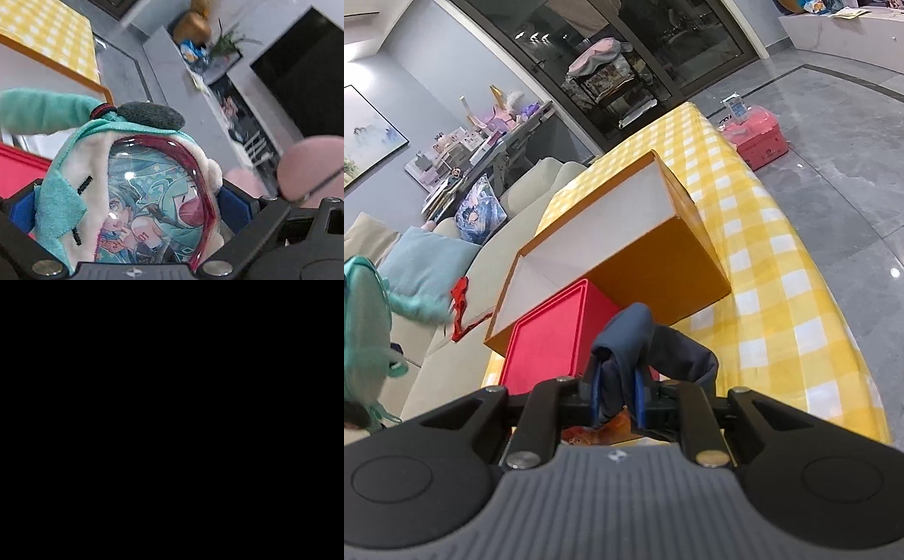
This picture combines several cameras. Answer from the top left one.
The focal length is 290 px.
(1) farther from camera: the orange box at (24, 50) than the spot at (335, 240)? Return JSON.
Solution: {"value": true}
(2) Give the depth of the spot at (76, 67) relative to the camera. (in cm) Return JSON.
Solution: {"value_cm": 71.5}
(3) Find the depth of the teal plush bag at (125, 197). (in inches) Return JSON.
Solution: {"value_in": 4.7}
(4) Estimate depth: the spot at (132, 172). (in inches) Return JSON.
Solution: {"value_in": 4.9}
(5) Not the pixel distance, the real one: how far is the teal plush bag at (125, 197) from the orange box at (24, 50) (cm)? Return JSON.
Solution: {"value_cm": 37.6}
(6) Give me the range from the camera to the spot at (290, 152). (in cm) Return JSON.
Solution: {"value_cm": 114.2}
